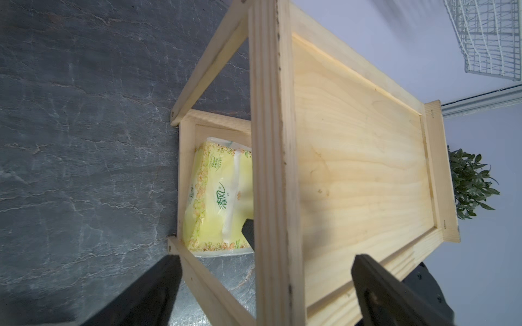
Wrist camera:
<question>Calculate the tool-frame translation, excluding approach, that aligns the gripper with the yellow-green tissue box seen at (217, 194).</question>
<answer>The gripper should go 2 in left and 2 in down.</answer>
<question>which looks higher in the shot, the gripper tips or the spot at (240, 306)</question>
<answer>The gripper tips are higher in the shot.</answer>
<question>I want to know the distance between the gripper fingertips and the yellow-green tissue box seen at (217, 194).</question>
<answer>The gap is 6 in.</answer>
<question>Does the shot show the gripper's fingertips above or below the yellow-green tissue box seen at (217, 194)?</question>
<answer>The gripper's fingertips appear below the yellow-green tissue box seen at (217, 194) in the shot.</answer>
